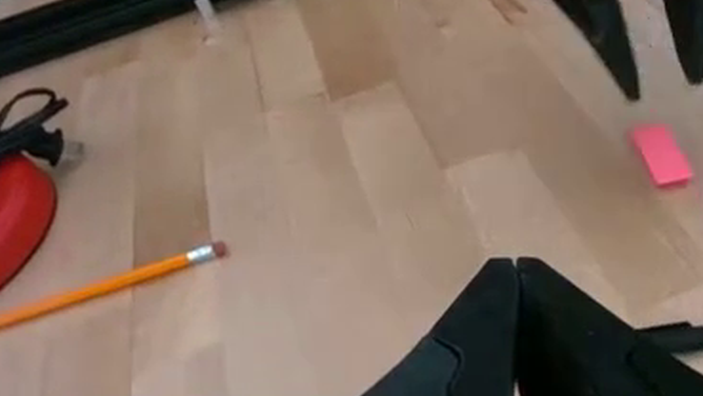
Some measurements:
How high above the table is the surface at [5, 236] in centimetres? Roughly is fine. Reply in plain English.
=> Relative to the table, the height of the surface at [5, 236] is 2 cm.
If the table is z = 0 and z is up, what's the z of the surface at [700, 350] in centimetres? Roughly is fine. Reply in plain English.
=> The surface at [700, 350] is 0 cm above the table.
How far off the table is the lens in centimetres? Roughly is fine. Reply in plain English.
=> The lens's height over the table is 26 cm.
